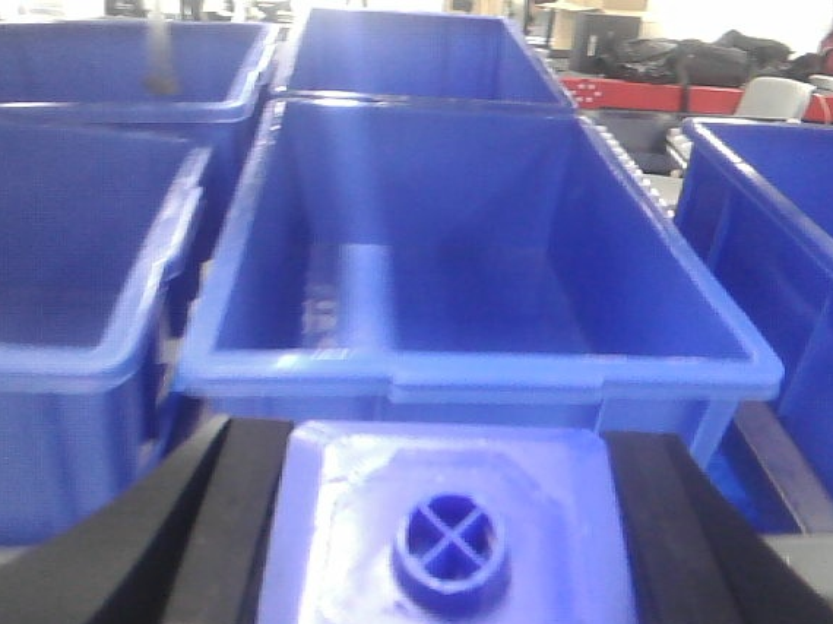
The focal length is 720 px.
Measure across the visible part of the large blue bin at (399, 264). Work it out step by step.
True size: about 33.8 cm
Edge pixels: (218, 246), (728, 297)
Size in the image = sqrt((728 - 218)^2 + (297 - 246)^2) = 513 px
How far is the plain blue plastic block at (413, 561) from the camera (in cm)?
8.6
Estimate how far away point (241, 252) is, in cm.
48.1
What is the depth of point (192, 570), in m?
0.08
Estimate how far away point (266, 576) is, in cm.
8.4
